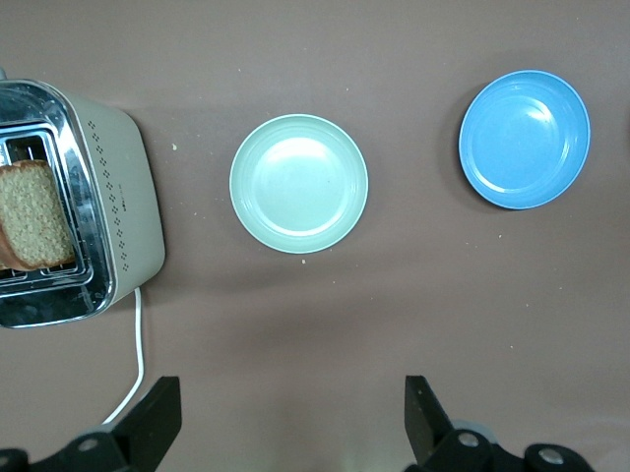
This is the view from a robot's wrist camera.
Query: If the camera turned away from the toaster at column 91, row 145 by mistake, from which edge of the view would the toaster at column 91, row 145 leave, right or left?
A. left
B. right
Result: A
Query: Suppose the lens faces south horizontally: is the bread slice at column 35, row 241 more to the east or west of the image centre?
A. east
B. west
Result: A
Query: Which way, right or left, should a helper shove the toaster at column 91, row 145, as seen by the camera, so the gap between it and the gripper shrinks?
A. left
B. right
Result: B
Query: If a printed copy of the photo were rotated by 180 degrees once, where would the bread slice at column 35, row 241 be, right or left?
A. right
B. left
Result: A
